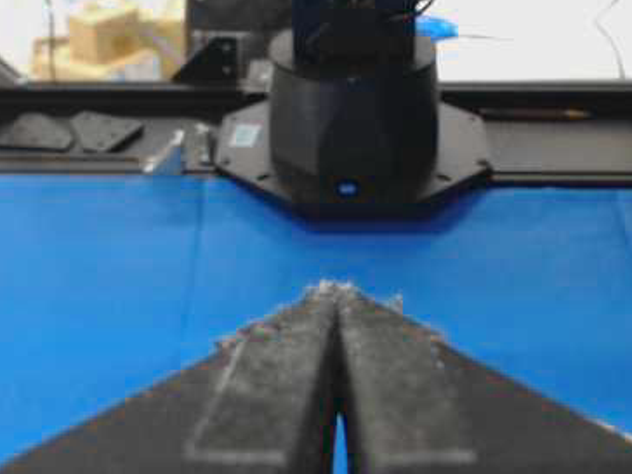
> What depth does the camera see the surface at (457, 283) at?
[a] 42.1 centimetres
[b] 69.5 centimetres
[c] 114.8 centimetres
b
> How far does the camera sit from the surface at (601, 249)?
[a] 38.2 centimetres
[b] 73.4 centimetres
b
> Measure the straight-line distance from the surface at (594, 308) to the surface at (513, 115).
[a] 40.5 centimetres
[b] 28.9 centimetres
b
